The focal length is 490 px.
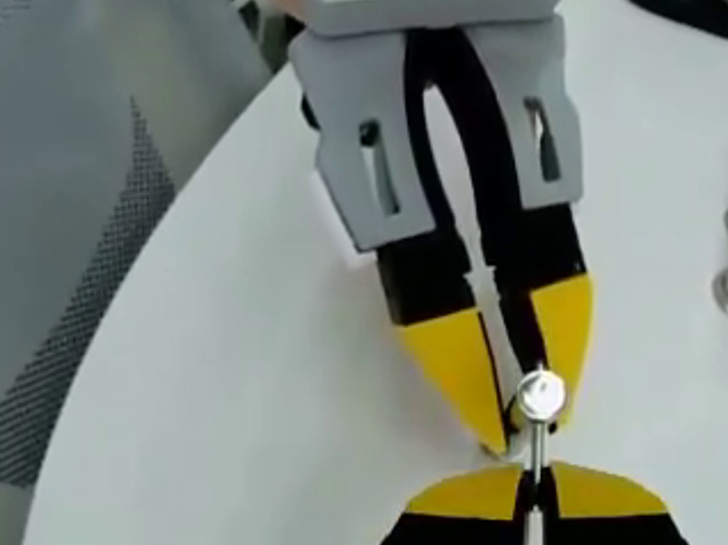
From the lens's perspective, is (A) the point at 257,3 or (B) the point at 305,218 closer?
(B) the point at 305,218

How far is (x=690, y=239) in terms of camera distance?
20.1cm

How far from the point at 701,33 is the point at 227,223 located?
394mm

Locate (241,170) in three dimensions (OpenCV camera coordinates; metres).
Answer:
(-0.066, -0.051, 0.245)

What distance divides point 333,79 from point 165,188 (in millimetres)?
183

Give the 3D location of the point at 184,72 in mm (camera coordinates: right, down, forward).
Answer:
(-113, -111, 255)

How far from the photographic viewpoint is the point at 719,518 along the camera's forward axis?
0.135 meters

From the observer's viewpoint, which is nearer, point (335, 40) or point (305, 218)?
point (335, 40)

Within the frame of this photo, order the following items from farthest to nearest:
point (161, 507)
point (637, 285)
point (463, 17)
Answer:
point (637, 285)
point (161, 507)
point (463, 17)

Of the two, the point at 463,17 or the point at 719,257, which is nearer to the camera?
the point at 463,17

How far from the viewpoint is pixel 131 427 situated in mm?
182

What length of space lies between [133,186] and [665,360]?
281 millimetres

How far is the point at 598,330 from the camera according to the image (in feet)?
0.603

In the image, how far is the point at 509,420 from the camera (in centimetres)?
13.5

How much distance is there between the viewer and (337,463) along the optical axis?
6.67 inches

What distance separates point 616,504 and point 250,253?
180mm

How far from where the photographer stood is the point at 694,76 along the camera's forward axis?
0.269m

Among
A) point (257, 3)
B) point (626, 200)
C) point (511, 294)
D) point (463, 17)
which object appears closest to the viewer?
point (463, 17)

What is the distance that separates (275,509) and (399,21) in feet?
0.527

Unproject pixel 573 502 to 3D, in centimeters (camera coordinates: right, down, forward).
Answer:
(4.0, 4.9, 8.6)

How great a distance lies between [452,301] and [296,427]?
0.089 m

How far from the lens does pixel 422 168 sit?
0.411 ft

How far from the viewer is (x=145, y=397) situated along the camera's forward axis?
0.189 meters
